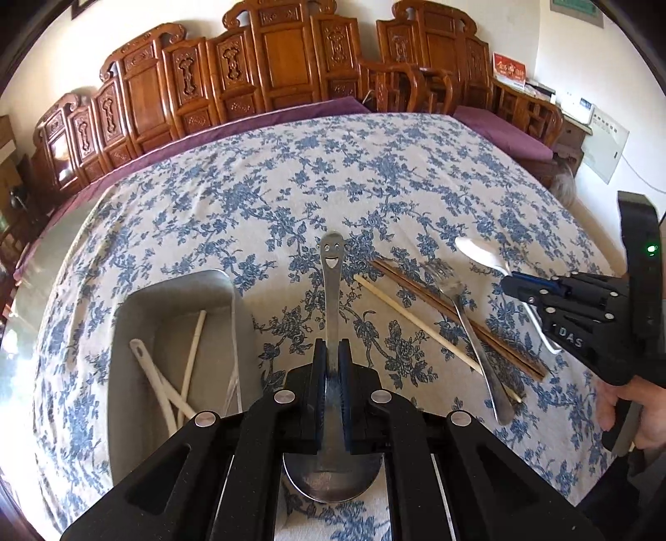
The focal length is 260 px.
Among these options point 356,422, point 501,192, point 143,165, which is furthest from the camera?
point 143,165

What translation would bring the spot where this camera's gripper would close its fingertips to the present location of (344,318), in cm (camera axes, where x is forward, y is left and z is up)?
(9.0, -1.0, 0.4)

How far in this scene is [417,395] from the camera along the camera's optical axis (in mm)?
178

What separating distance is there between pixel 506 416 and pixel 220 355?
0.825 ft

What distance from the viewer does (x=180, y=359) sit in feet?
0.654

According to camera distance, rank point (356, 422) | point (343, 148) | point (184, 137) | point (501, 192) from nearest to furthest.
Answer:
point (356, 422), point (501, 192), point (343, 148), point (184, 137)

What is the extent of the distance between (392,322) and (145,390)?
236 millimetres

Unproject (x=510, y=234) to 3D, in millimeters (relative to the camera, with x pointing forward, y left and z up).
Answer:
(276, -236, 65)

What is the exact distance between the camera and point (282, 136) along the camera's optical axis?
1.538 ft

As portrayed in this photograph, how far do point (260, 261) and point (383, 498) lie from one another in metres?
0.248

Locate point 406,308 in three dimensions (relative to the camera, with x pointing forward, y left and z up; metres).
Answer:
(0.224, -0.067, -0.023)

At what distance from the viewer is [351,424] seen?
72 millimetres

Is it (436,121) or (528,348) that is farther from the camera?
(436,121)

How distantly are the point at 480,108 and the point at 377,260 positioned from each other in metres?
1.509

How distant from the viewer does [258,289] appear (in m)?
0.243

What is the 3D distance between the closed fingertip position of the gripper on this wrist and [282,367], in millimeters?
85

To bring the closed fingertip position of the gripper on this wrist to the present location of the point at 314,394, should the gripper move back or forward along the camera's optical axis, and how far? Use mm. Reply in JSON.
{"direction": "back", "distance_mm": 46}

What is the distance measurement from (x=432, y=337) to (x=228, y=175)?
0.393 meters

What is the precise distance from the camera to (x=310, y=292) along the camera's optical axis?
9.37 inches

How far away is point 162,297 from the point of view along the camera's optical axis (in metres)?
0.197

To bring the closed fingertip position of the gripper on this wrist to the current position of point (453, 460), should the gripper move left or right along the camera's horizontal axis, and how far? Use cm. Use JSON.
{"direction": "right", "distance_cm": 3.4}

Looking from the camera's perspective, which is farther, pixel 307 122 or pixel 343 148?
pixel 307 122

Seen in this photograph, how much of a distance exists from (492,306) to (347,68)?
1231 mm

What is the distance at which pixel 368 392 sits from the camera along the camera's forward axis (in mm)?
86

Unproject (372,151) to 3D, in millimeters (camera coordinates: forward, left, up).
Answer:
(405, -70, 232)

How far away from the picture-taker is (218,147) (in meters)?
0.476
